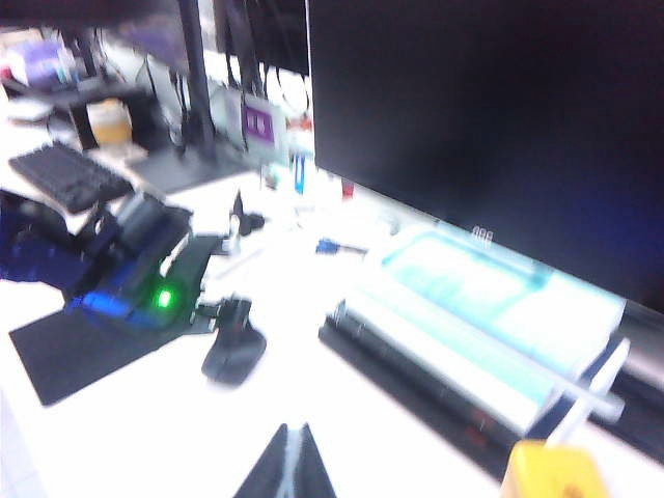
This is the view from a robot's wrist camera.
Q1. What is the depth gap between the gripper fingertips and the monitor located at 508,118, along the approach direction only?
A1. 35 centimetres.

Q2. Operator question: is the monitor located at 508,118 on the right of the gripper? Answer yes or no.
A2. Yes

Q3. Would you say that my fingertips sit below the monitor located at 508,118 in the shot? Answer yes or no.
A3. Yes.

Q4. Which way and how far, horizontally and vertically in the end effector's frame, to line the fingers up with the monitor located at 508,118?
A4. Right by 15 centimetres, then down by 4 centimetres.

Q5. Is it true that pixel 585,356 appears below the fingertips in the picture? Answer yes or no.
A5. No.

